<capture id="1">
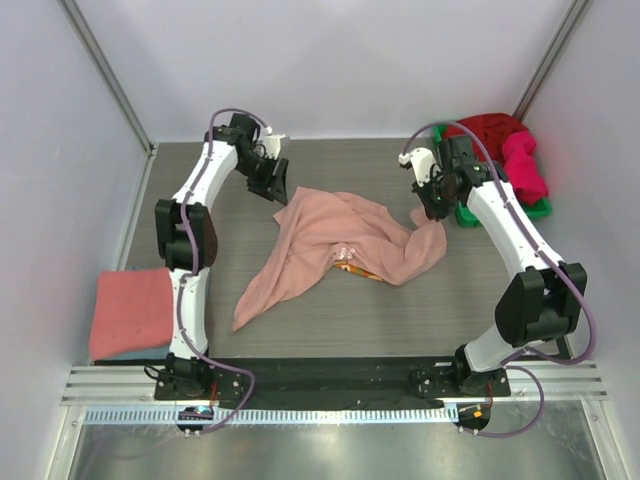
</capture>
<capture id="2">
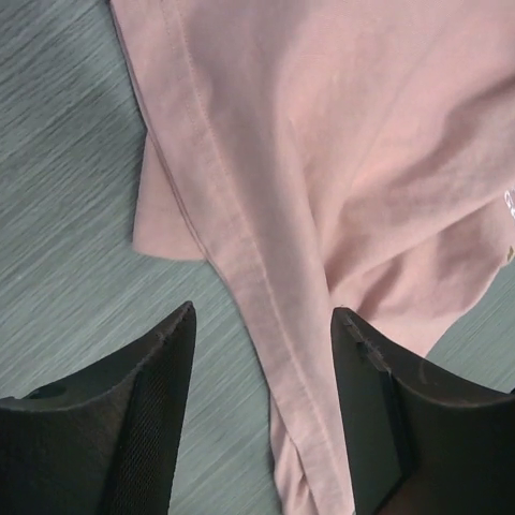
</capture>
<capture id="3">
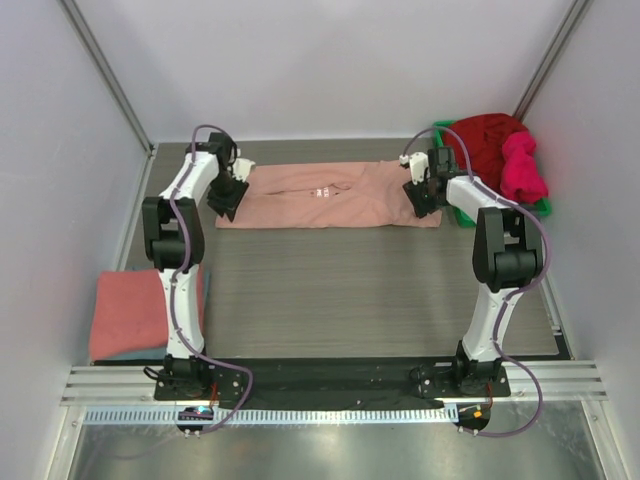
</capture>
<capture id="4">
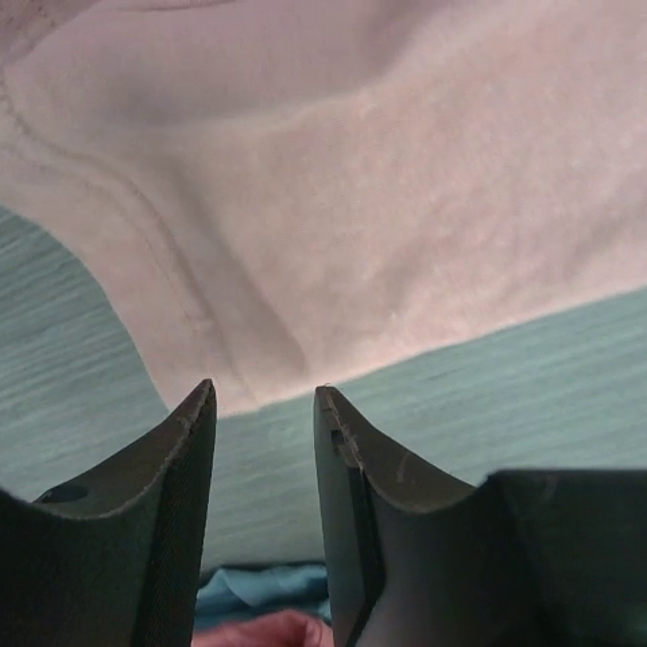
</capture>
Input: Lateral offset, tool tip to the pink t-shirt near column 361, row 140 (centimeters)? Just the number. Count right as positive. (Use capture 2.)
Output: +4
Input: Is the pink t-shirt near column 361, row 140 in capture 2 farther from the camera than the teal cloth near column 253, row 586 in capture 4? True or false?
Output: False
